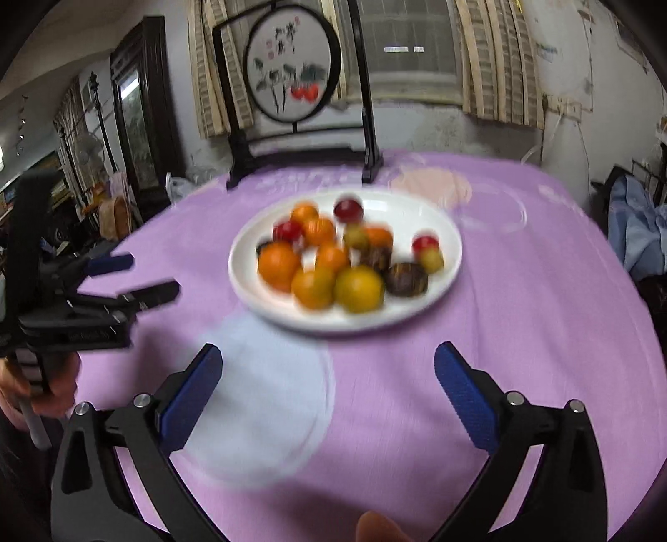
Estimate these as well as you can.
Operator: depth of the spot @ (292, 71)
Round it.
Robot: approximately 40cm
Operator: Check whether the distance from the camera to the pale blue circle @ (267, 400) is below 30cm.
Robot: yes
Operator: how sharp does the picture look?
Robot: a bit soft and blurry
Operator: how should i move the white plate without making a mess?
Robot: keep it level and move it slowly so the round fruits don't roll off.
Operator: Tell me the distance between the camera and the white plate @ (246, 292). Round it.
Robot: approximately 22cm
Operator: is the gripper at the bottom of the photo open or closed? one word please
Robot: open
